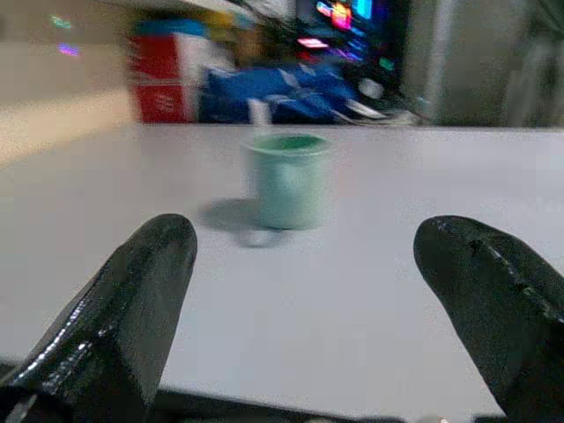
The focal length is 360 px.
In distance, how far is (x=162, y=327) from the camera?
3.01 inches

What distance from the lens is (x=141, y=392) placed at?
67mm

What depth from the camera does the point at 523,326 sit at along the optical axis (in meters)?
0.064

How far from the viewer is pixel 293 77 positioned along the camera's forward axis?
2.796ft

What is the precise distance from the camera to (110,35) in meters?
0.842

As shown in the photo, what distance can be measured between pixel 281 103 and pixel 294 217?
560 mm

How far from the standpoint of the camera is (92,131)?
31.62 inches

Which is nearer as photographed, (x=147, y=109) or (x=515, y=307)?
(x=515, y=307)

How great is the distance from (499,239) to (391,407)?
14.2cm

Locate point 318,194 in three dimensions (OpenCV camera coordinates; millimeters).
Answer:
(35, -13, 355)

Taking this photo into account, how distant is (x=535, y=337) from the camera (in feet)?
0.202

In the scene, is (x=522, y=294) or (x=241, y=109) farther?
(x=241, y=109)

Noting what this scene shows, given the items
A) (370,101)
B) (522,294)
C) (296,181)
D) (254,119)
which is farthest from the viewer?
(370,101)

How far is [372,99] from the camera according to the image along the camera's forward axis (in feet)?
3.425

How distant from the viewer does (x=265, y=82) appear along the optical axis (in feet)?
2.772

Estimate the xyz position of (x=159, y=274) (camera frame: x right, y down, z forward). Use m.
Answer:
(-0.026, 0.014, 0.075)

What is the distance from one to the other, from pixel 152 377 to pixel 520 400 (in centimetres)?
7.2

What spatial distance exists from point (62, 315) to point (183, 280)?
0.034 metres

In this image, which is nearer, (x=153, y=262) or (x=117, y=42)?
(x=153, y=262)

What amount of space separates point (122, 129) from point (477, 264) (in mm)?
921

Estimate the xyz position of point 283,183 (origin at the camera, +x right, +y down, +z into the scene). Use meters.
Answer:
(0.000, -0.022, 0.334)

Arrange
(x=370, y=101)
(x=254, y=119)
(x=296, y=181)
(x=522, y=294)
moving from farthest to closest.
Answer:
1. (x=370, y=101)
2. (x=254, y=119)
3. (x=296, y=181)
4. (x=522, y=294)

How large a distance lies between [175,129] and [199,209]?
480mm
